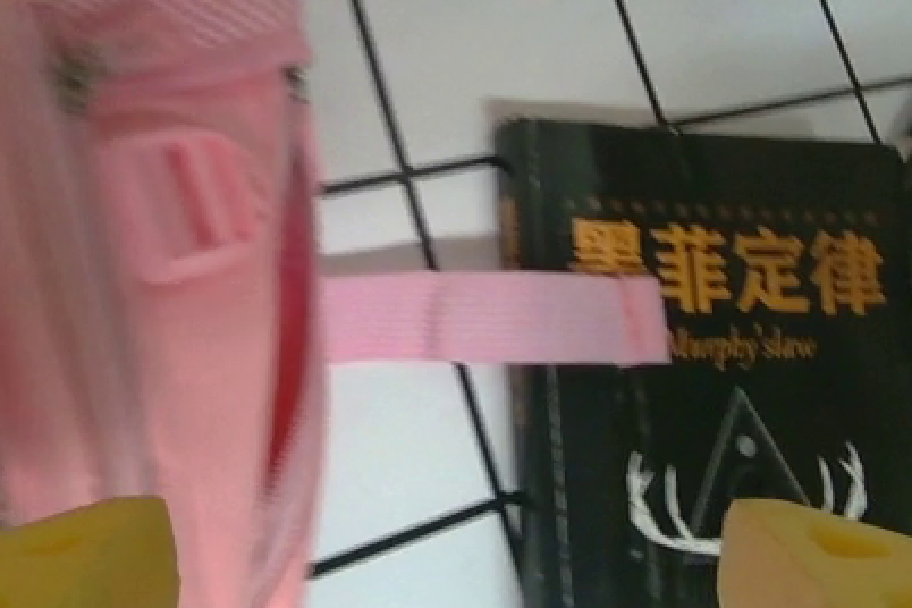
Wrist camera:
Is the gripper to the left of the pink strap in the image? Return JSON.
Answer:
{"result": true}
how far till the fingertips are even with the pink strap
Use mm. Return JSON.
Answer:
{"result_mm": 148}
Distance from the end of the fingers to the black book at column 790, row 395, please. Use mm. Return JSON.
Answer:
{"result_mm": 222}
